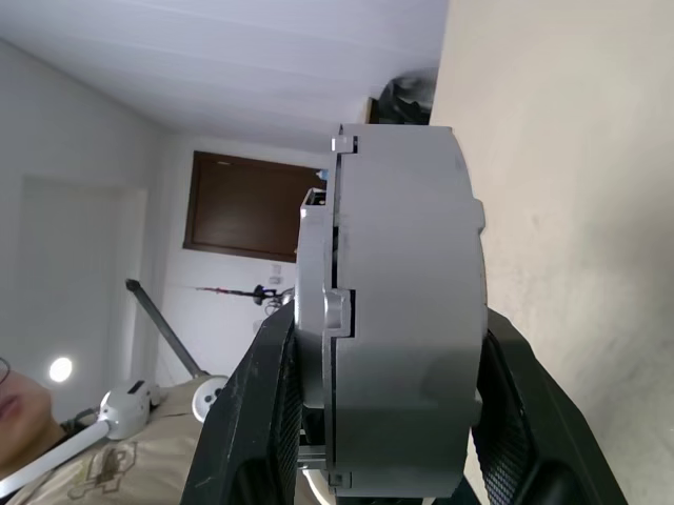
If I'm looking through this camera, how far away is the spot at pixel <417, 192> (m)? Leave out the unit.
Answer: 0.078
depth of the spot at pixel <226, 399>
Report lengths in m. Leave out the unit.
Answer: 0.067
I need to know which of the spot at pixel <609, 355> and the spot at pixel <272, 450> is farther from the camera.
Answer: spot at pixel <609, 355>
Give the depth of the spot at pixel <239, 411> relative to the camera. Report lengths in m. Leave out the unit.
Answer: 0.064
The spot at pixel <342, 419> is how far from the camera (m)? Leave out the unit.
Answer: 0.071
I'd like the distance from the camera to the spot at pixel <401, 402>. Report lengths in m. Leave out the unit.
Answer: 0.068
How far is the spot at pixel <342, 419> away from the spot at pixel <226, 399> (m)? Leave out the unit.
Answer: 0.020
